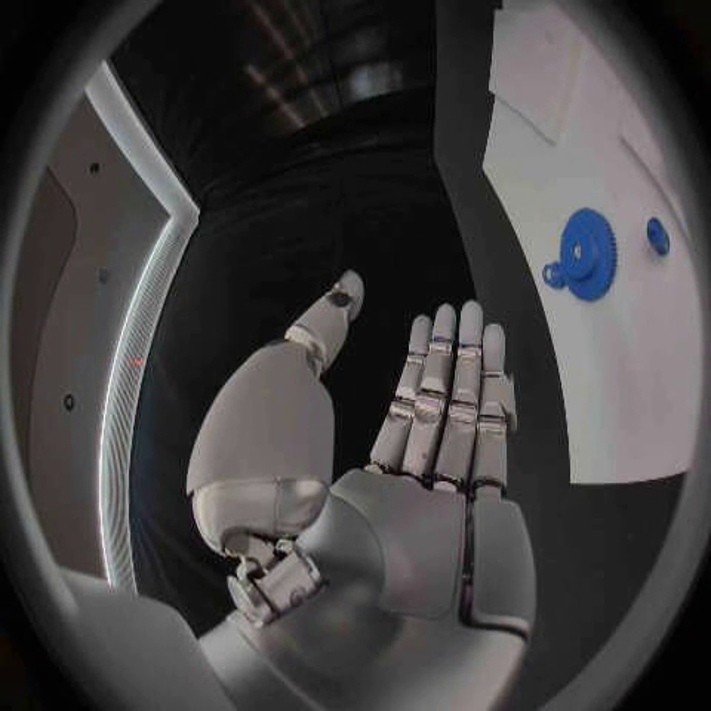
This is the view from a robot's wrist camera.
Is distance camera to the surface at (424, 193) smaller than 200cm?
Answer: Yes
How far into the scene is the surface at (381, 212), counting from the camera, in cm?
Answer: 82.3cm
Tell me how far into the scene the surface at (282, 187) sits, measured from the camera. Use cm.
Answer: 108.1cm
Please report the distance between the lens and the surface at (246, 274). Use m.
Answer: 0.917m
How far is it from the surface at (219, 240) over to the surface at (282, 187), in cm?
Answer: 51.4cm
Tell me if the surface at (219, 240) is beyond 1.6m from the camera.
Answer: No
